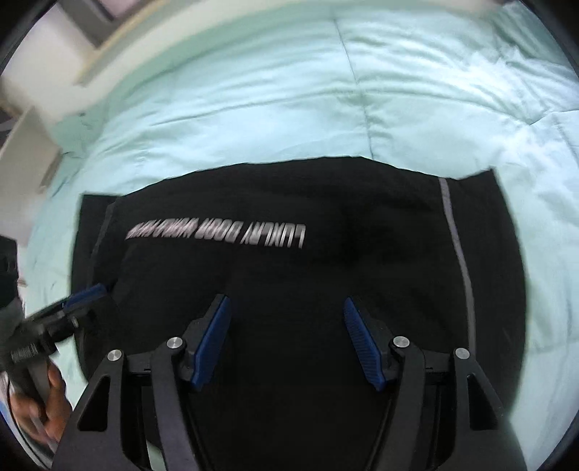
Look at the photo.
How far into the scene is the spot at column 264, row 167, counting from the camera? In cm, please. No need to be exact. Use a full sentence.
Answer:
Seen from the camera, the spot at column 264, row 167 lies at a depth of 18 cm.
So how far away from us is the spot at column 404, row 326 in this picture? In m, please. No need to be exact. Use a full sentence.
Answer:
The camera sees the spot at column 404, row 326 at a depth of 0.12 m.
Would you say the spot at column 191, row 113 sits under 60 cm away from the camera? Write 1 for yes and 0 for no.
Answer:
1
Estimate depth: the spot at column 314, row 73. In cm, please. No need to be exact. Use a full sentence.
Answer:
Relative to the camera, the spot at column 314, row 73 sits at a depth of 26 cm.
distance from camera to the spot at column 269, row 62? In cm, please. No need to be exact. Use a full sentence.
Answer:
From the viewpoint of this photo, the spot at column 269, row 62 is 30 cm away.
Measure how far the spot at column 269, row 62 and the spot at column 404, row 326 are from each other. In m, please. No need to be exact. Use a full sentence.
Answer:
The spot at column 269, row 62 and the spot at column 404, row 326 are 0.43 m apart.
